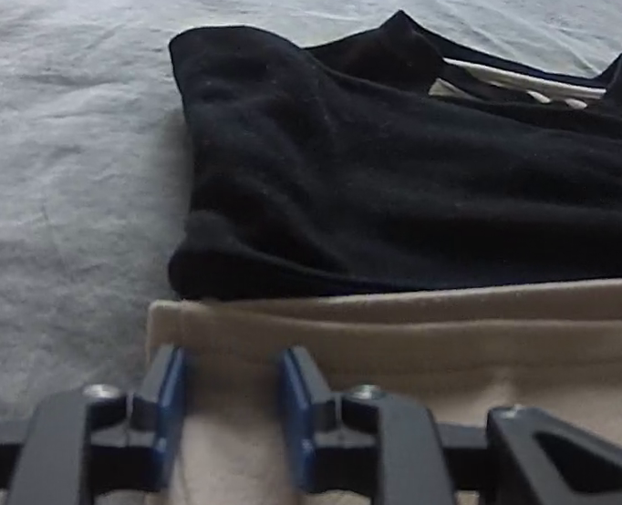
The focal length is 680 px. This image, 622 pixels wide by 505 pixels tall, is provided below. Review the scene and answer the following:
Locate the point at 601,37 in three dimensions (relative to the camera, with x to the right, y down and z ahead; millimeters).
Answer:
(218, -152, 452)

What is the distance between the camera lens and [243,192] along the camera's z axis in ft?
0.65

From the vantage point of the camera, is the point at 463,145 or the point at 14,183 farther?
the point at 463,145

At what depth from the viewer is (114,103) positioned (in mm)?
272

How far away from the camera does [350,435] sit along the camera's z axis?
4.15 inches

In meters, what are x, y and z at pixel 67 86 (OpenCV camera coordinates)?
(-0.106, -0.073, 0.279)

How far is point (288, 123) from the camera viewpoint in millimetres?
233

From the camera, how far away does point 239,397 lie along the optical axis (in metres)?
0.16

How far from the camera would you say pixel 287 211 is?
0.640 ft

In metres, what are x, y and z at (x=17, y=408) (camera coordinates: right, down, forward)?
(-0.070, 0.039, 0.151)

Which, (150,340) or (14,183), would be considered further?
(14,183)

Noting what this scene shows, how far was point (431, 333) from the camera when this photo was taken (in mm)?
170

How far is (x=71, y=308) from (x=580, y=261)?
0.17 m

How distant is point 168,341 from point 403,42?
22.1 cm

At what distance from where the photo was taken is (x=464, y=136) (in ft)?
0.86

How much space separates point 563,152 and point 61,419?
23.6 cm

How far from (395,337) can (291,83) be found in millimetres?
119

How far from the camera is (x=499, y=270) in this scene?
0.21m

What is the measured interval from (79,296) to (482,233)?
0.13 metres

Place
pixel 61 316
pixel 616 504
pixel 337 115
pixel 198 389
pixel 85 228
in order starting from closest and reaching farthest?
pixel 616 504, pixel 198 389, pixel 61 316, pixel 85 228, pixel 337 115

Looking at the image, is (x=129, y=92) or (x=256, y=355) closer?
(x=256, y=355)

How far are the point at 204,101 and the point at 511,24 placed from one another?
0.28 meters

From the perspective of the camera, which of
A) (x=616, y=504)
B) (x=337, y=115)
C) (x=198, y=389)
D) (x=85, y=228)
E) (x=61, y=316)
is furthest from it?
(x=337, y=115)
